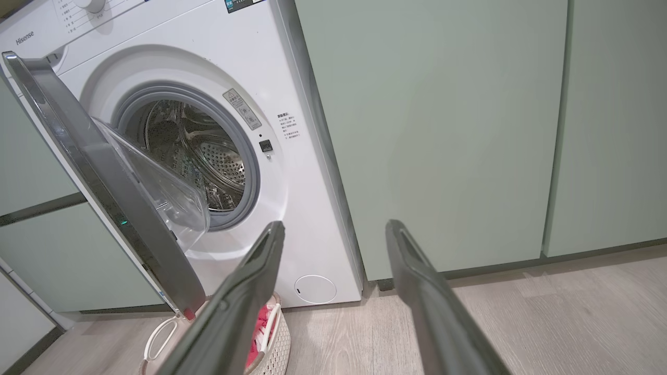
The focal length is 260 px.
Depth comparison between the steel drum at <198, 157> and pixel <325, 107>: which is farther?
the steel drum at <198, 157>

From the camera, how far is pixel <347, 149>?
52.3 centimeters

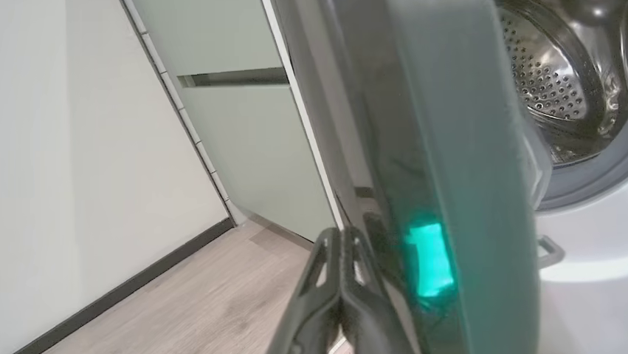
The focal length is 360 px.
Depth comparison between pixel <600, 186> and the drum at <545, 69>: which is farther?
the drum at <545, 69>

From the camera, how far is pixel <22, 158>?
92.5 centimeters

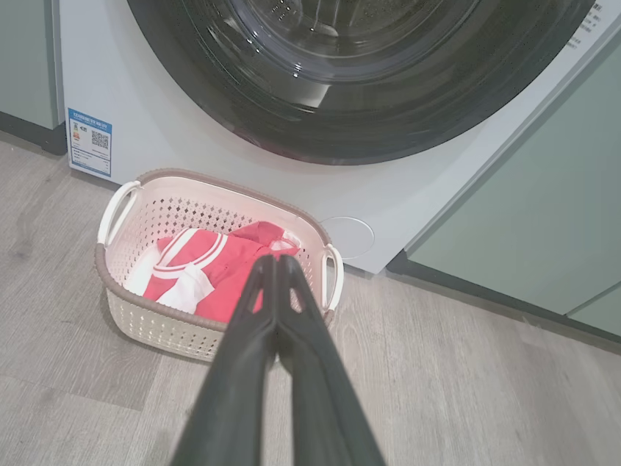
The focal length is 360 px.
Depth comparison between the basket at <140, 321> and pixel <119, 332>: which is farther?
pixel <119, 332>

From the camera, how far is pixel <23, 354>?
43.1 centimeters

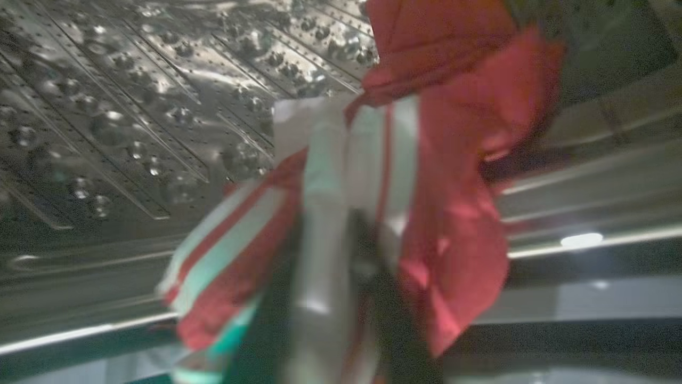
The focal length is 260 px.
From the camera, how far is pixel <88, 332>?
12.8 centimeters

